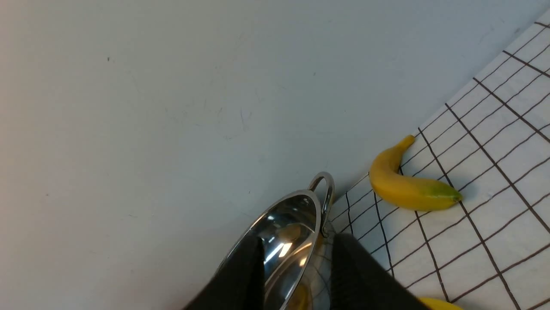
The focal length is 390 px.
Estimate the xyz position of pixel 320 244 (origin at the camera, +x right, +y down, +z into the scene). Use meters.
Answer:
(0.042, 0.093, 0.441)

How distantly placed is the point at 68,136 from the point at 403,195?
481 millimetres

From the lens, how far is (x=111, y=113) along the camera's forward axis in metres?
0.565

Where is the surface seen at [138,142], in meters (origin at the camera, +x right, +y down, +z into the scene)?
(-0.217, -0.029, 0.587)

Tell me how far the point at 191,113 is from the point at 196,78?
0.053 metres

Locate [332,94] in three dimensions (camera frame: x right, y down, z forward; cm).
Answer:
(7.0, -9.5, 54.9)

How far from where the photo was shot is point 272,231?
0.600 m

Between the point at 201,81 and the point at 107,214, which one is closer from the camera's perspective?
the point at 201,81

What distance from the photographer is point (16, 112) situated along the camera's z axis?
560 millimetres

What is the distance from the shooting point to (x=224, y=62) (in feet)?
1.745

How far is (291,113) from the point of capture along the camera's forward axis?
56.4 centimetres

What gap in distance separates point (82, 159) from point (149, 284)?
0.853ft

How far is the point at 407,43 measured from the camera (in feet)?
1.686

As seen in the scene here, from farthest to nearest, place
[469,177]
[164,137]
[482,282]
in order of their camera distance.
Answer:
[164,137] → [469,177] → [482,282]

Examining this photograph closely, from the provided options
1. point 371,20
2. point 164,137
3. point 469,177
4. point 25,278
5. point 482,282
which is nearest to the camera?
point 482,282

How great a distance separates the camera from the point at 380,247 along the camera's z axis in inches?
17.86

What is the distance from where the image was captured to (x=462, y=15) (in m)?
0.496

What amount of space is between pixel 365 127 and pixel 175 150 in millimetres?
286

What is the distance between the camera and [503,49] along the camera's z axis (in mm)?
513

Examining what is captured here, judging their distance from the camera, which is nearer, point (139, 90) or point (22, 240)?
point (139, 90)

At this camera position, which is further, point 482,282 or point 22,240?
point 22,240

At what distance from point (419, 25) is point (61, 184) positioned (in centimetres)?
57.7

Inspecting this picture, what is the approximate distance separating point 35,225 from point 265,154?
40.9 cm
